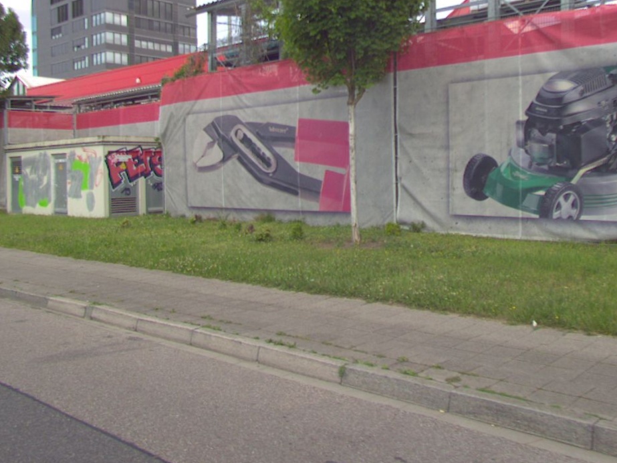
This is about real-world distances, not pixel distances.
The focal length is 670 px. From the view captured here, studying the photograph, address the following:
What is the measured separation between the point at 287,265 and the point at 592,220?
5.32 meters

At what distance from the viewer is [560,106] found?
1157 cm

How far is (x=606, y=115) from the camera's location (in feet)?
36.1

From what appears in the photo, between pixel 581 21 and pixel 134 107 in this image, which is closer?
pixel 581 21

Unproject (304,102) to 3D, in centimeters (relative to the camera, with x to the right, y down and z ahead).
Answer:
(-8, -296, 1558)

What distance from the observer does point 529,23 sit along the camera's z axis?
38.7 ft

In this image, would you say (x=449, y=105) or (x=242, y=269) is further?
(x=449, y=105)

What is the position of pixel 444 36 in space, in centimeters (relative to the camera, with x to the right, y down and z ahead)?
(270, -376, 1297)

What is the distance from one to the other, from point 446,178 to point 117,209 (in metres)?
13.3

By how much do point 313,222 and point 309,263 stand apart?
530 centimetres

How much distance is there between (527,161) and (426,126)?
2.26 metres

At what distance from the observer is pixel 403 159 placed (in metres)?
13.9

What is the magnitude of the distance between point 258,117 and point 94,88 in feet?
124

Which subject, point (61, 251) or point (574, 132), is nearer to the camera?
point (574, 132)

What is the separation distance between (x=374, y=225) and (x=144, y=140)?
1449 cm

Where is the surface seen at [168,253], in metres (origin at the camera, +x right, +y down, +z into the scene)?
(-2.57, 0.39, 12.34)

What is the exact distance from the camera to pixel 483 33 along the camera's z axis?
12.4 meters

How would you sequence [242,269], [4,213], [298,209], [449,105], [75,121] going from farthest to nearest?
[75,121] → [4,213] → [298,209] → [449,105] → [242,269]

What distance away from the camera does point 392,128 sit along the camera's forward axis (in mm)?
13995

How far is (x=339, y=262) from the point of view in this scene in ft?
33.0

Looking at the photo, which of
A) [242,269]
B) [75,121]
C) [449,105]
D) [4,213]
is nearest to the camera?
[242,269]

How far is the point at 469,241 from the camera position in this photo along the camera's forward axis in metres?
12.3

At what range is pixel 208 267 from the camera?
1055cm
